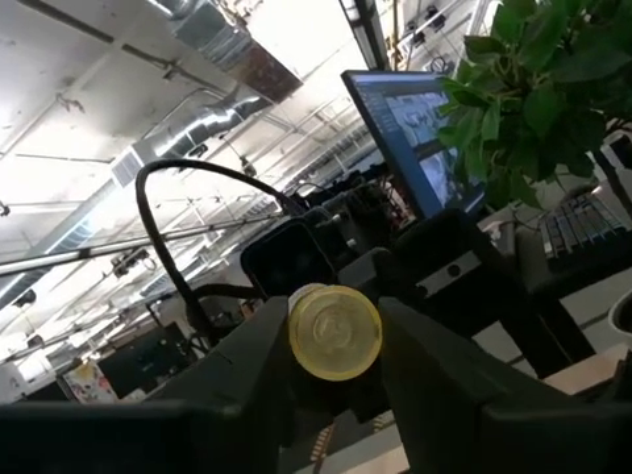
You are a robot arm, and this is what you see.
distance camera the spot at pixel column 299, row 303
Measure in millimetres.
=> Roughly 109mm from the viewpoint.
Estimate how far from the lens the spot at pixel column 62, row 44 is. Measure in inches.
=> The depth is 98in.
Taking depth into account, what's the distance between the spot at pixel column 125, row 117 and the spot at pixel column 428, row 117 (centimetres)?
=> Looks like 318cm.
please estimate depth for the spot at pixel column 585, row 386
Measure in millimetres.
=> About 589mm from the camera.
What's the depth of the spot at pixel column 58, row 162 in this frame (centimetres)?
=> Its depth is about 335cm.
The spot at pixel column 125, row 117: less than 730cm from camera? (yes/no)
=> yes
